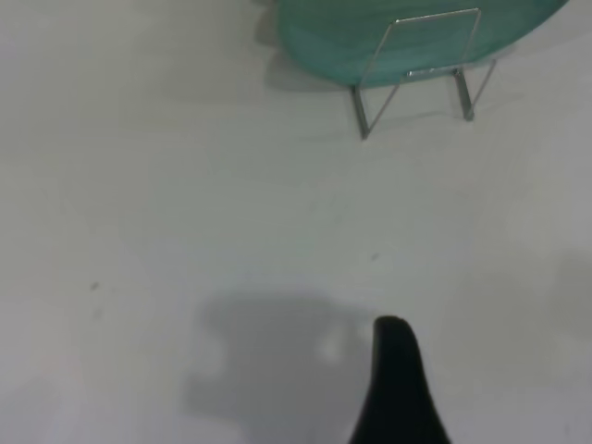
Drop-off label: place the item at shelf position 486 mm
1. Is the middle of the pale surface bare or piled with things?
Bare
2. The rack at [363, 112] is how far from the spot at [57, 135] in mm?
247
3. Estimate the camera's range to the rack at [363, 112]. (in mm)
462
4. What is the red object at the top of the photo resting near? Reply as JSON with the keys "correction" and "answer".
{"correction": "The object at the top is green, not red.", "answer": "a thin wire frame"}
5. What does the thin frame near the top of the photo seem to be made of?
Metal wire
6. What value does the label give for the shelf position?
486 mm
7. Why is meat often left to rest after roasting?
So it keeps its juices when cut
